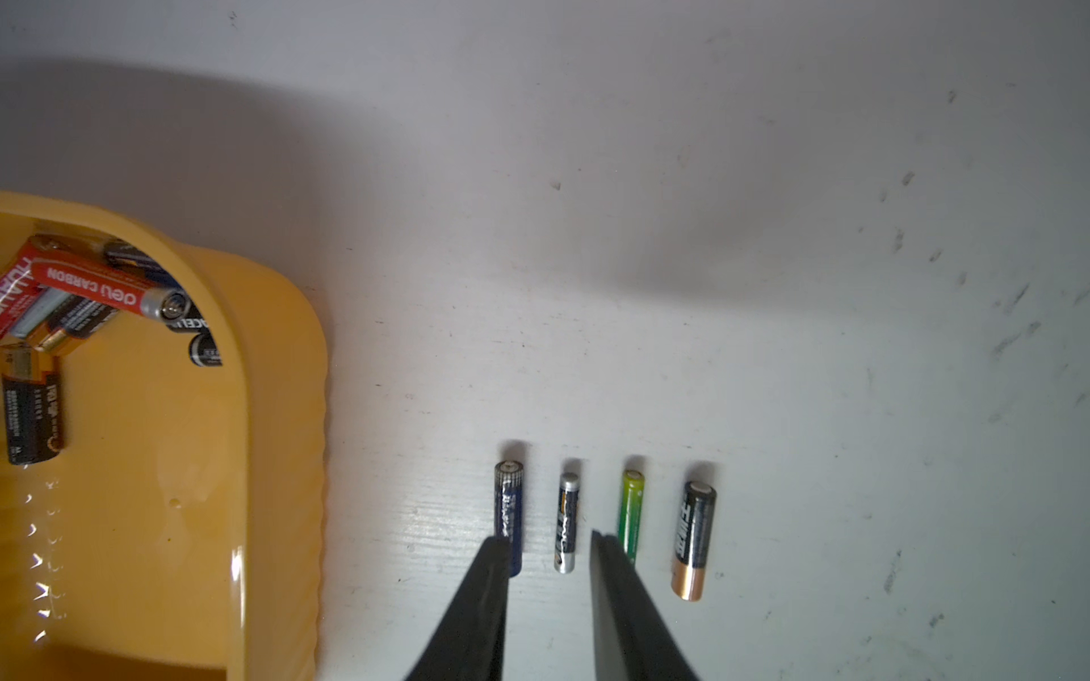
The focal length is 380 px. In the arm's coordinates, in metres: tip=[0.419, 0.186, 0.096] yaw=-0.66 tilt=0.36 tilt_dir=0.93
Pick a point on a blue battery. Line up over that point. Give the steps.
Blue battery: pixel (508, 469)
Going straight down, the gripper lands at: (547, 437)
Offset right in the image ≈ -0.016 m
Offset up in the image ≈ -0.011 m
Image right, in the arm's axes = (cos(yaw), sin(yaw)) = (cos(-0.66), sin(-0.66)) = (0.790, -0.613)
Image up, in the arm's axes = (-sin(yaw), cos(yaw)) = (0.613, 0.790)
Move = offset right × image right + offset up × image up = -0.016 × (0.790, -0.613) + (-0.011) × (0.613, 0.790) = (-0.019, 0.001) m
Goal = tip + move = (0.419, 0.186) + (-0.019, 0.001) = (0.400, 0.187) m
Length of the move = √((-0.019)² + 0.001²) = 0.019 m
Lined up already (within 0.02 m)? 0.019 < 0.02, so yes
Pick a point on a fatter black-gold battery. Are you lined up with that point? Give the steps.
Fatter black-gold battery: pixel (698, 500)
Going straight down, the gripper lands at: (547, 437)
Offset right in the image ≈ 0.067 m
Offset up in the image ≈ -0.023 m
Image right, in the arm's axes = (cos(yaw), sin(yaw)) = (cos(-0.66), sin(-0.66)) = (0.790, -0.613)
Image up, in the arm's axes = (-sin(yaw), cos(yaw)) = (0.613, 0.790)
Move = offset right × image right + offset up × image up = 0.067 × (0.790, -0.613) + (-0.023) × (0.613, 0.790) = (0.039, -0.059) m
Goal = tip + move = (0.419, 0.186) + (0.039, -0.059) = (0.458, 0.127) m
Length of the move = √(0.039² + (-0.059)²) = 0.071 m
Lined up (within 0.02 m)? 0.071 ≥ 0.02, so no
